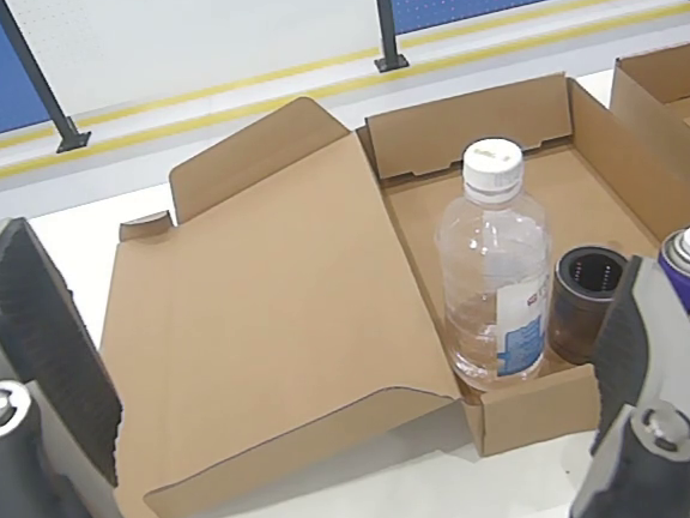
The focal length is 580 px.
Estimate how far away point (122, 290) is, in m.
0.528
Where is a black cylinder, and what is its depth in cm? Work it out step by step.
Position in the image: (587, 279)
Opposite edges: (556, 354), (599, 247)
Size in the image = sqrt((599 - 556)**2 + (354 - 247)**2) = 115 px
Real size ~ 8.0 cm
Distance = focal length * real size / size in the image = 580 * 8.0 / 115 = 40.3 cm
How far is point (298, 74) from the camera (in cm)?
254.8
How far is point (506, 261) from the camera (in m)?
0.311
